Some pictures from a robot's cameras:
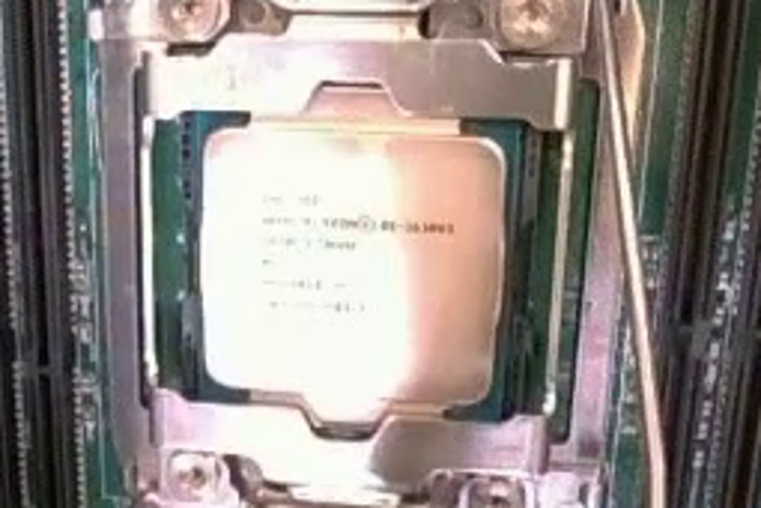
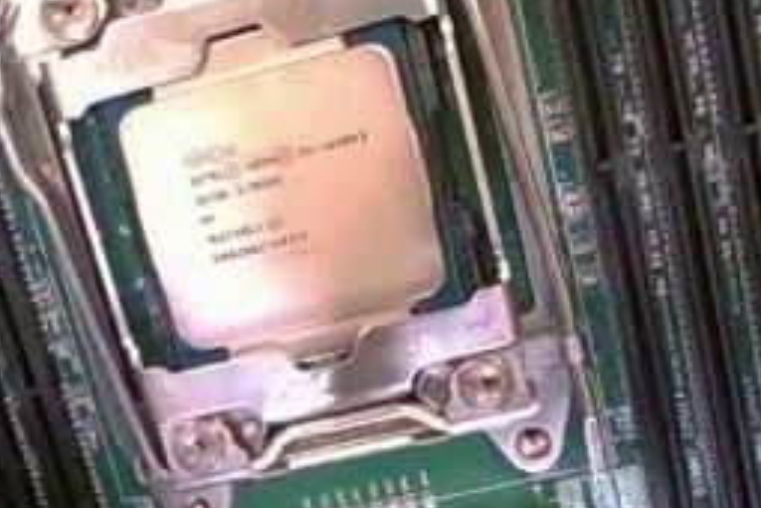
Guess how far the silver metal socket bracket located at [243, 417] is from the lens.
7 inches
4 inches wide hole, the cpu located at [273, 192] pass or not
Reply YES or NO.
YES
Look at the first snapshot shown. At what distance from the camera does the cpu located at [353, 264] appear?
7 inches
